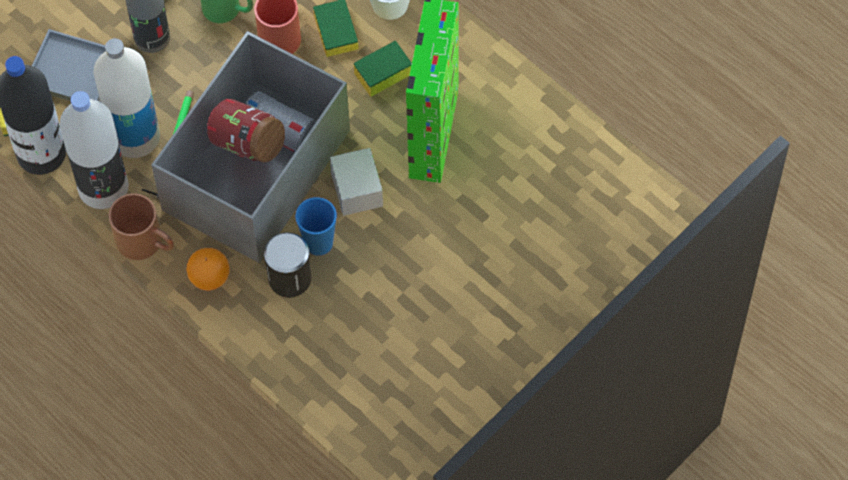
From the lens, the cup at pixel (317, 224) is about 4.45 m away.
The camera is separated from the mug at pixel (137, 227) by 4.47 m.
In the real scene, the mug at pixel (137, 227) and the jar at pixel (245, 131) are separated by 0.28 m, point to point.
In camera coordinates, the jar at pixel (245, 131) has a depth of 4.34 m.
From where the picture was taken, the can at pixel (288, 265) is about 4.32 m away.
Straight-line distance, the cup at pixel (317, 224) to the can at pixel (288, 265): 0.15 m.
